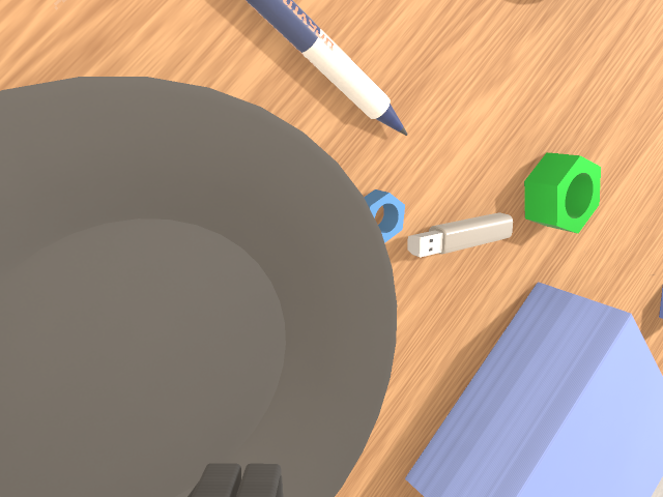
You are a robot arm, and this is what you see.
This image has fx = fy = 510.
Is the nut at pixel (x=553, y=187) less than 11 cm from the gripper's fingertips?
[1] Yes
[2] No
[2] No

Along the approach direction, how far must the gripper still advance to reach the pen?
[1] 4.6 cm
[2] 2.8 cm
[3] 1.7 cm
[1] 4.6 cm

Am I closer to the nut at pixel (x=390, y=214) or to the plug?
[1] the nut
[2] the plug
[1] the nut

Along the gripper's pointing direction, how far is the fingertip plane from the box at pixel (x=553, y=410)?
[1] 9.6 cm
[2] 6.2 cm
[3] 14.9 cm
[1] 9.6 cm

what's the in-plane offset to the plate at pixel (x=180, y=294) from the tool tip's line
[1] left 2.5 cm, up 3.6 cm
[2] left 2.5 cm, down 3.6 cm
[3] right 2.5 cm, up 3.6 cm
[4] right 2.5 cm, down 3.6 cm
[1] left 2.5 cm, up 3.6 cm

